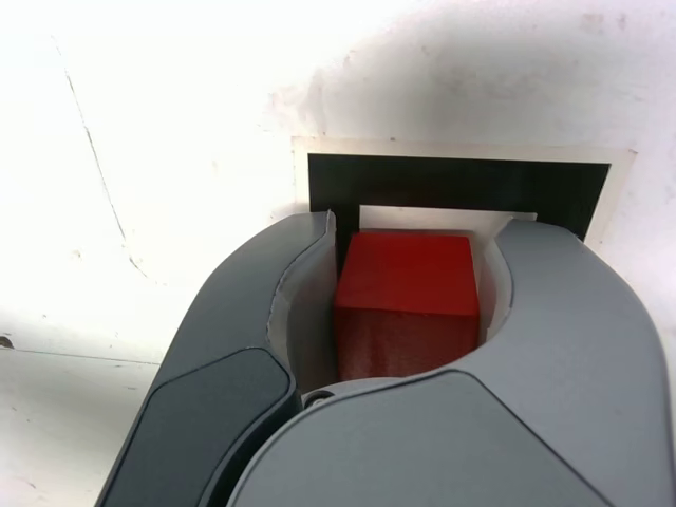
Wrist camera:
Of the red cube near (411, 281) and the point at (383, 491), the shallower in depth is the point at (383, 491).
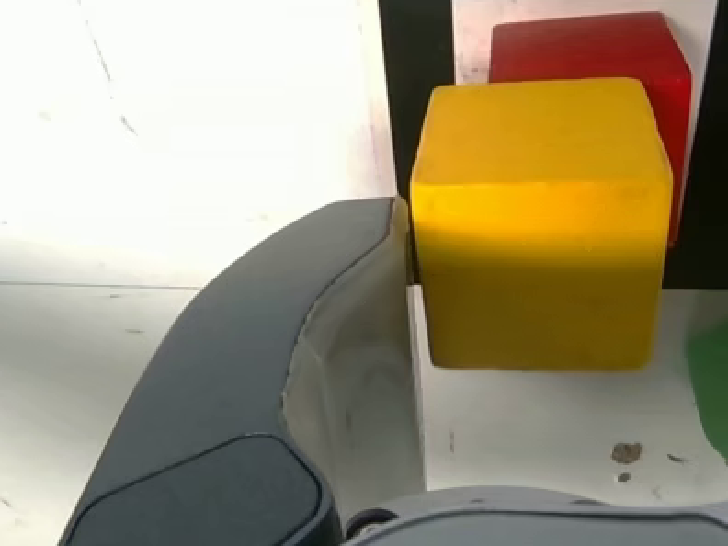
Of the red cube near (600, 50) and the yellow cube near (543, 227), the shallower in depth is the yellow cube.
